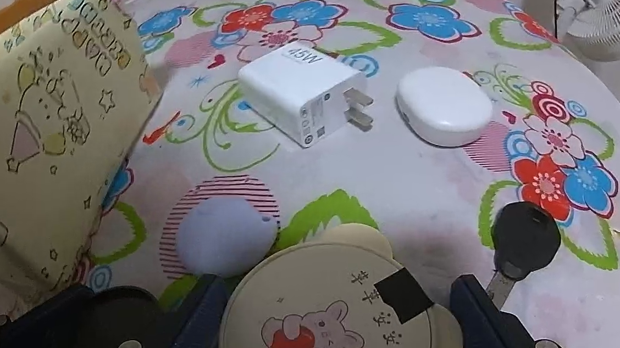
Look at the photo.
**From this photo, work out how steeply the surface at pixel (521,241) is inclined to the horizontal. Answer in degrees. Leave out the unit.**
8

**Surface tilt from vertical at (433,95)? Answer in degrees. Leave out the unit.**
86

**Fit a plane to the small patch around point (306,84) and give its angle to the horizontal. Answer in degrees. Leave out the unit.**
1

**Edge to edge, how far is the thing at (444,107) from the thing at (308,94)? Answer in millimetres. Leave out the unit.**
14

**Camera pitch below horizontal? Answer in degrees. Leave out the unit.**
49

